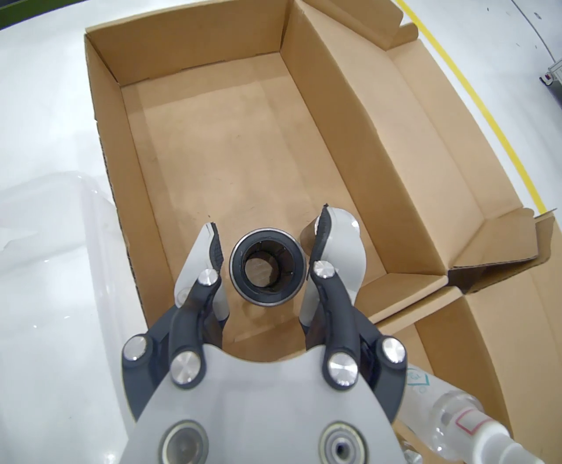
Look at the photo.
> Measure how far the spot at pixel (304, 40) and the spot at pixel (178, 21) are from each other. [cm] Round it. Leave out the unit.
13
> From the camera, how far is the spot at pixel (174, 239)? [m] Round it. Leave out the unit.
0.20
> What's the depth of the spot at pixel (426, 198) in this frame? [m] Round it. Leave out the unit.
0.17
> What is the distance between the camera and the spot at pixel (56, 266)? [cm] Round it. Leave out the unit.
19
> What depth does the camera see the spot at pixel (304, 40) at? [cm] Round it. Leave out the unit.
22
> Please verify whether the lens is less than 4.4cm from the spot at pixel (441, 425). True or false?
false
